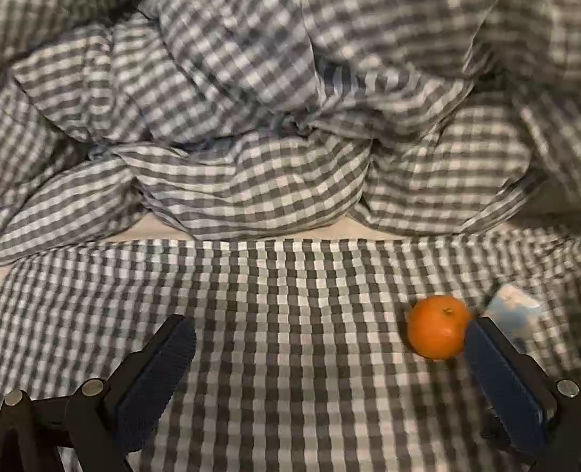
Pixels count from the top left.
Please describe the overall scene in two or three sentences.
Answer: The photo shows checked bedding, with a crumpled section across the top and a flatter section below it. An orange citrus fruit rests on the flatter fabric towards the right, beside a small light blue and white item that is partly hidden. Two dark gripper fingers extend into view from the lower left and lower right.
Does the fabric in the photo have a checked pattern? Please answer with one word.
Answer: Yes
Does the tissue pack near x=511, y=307 fall at a range of less than 510 millimetres from the camera?
Answer: yep
If I'm looking through this camera, how far away is the mandarin near x=438, y=326, in mm?
Answer: Close to 227 millimetres.
What's the camera's distance to the crumpled grey-checked duvet near x=315, y=73, in mm?
Answer: Close to 236 millimetres.
